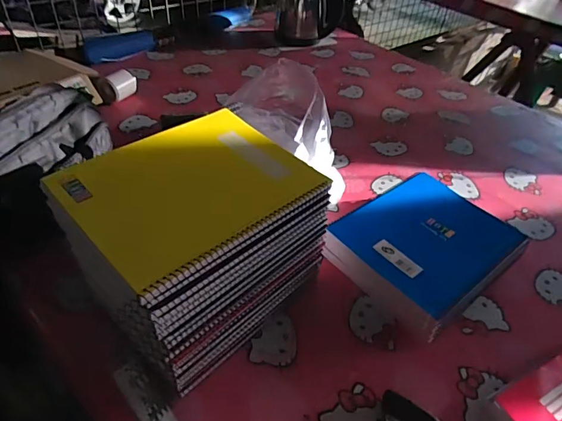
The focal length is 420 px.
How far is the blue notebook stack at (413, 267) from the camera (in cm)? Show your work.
Opposite edges: (364, 203), (474, 299)
Real span ≈ 22.8 cm
Span in the image = √((474 - 364)² + (299 - 203)²) = 146 px
Distance = focal length · real span / span in the image = 420 · 22.8 / 146 = 65.6 cm
